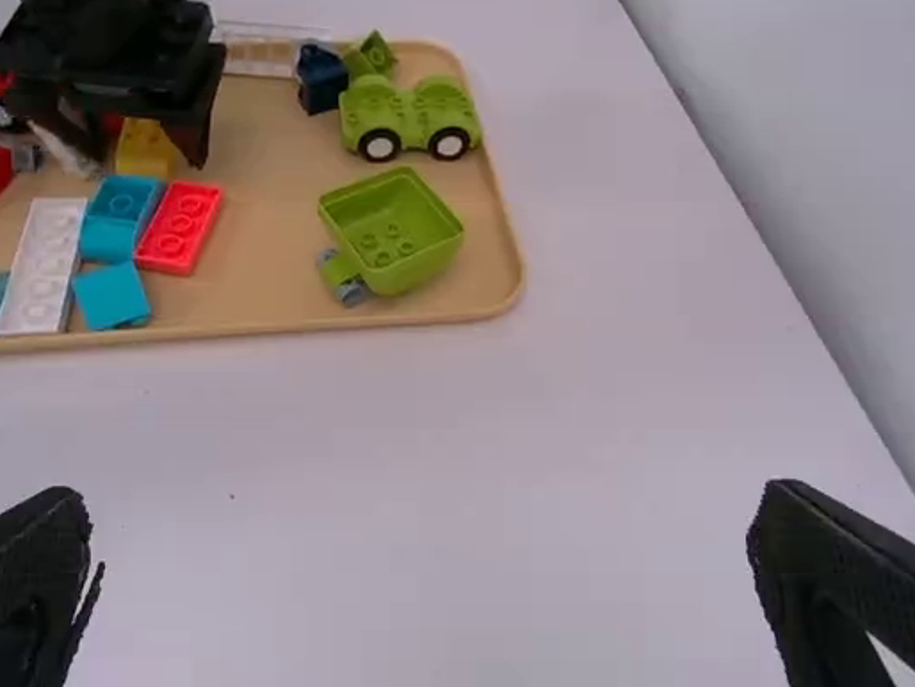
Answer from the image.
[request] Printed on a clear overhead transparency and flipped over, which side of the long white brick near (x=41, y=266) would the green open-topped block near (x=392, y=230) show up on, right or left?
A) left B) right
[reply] A) left
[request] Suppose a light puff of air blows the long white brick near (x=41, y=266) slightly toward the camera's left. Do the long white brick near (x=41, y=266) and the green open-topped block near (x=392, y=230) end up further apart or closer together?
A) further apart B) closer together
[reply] A) further apart
